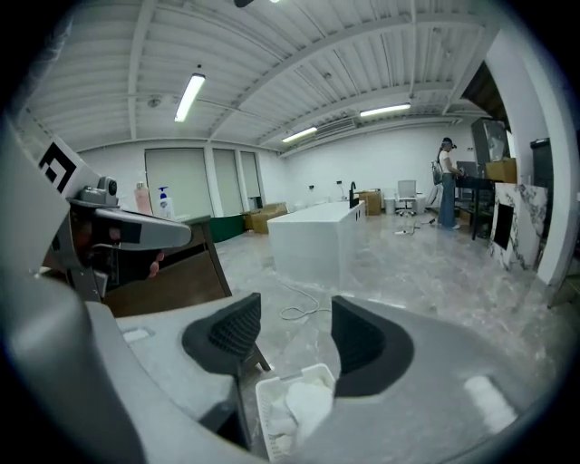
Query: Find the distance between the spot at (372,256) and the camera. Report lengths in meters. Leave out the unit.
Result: 1.441
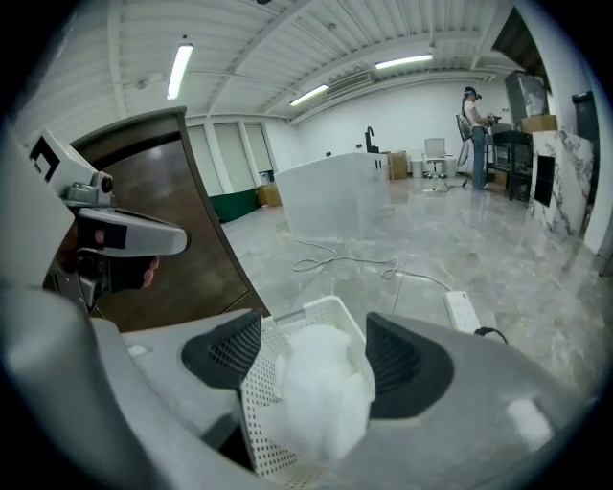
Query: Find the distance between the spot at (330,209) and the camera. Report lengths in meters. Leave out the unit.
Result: 1.001
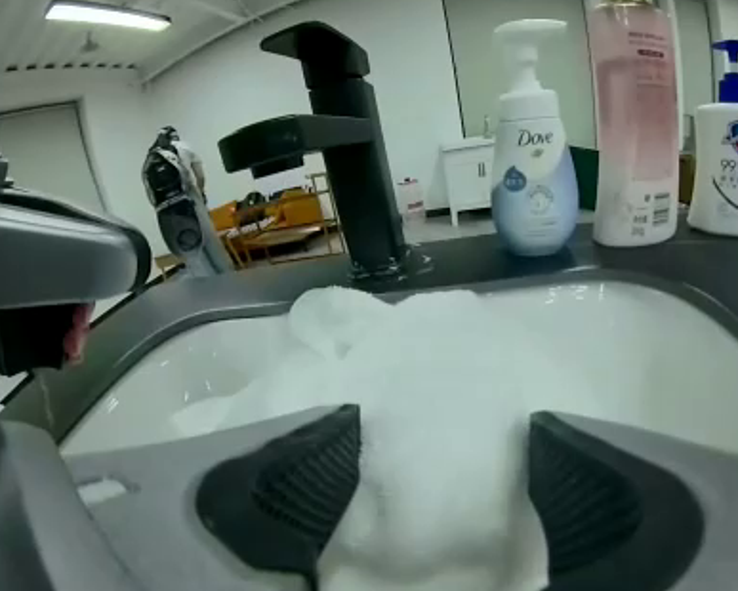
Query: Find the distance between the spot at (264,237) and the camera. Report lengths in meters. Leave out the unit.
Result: 2.233
